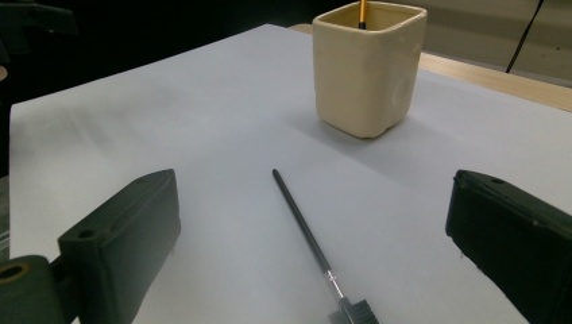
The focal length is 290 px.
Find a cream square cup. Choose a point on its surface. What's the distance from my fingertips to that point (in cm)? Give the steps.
Where the fingertips would meet: at (308, 178), depth ≈ 11.2 cm
Cream square cup: at (366, 60), depth ≈ 24.2 cm
Ahead = object depth − fingertip depth = 24.2 − 11.2 = 13.0 cm
Right of the fingertips ≈ 5.8 cm
Down from the fingertips ≈ -9.0 cm
Distance = √(ahead² + right² + down²) = √(13.0² + 5.8² + (-9.0)²) = 16.8 cm
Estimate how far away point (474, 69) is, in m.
0.44
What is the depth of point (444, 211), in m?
0.23
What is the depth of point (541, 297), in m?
0.06
